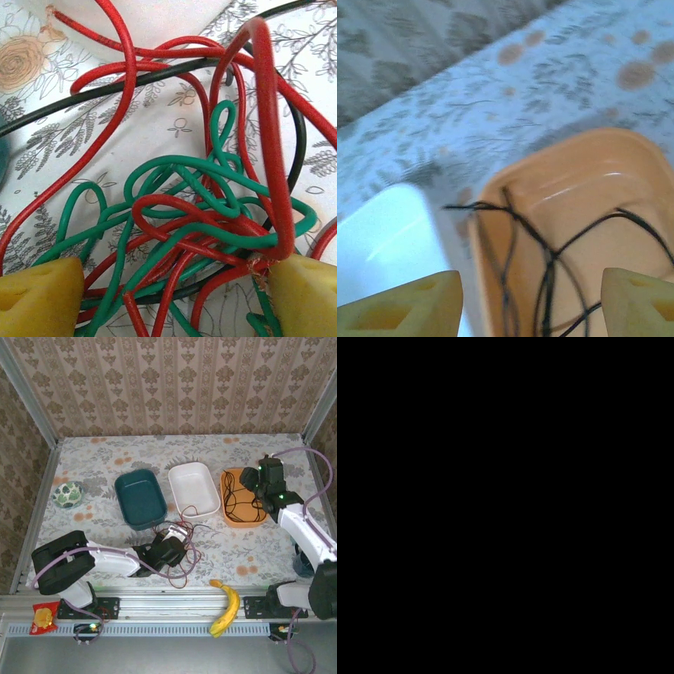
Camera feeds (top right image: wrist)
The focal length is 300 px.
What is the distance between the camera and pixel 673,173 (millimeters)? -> 197 mm
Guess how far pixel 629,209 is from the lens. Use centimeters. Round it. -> 26 cm
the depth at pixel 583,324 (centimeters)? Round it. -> 24 cm
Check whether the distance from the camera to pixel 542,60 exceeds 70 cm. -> no
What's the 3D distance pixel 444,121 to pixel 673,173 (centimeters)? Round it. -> 31 cm
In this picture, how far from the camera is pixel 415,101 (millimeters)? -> 473 mm
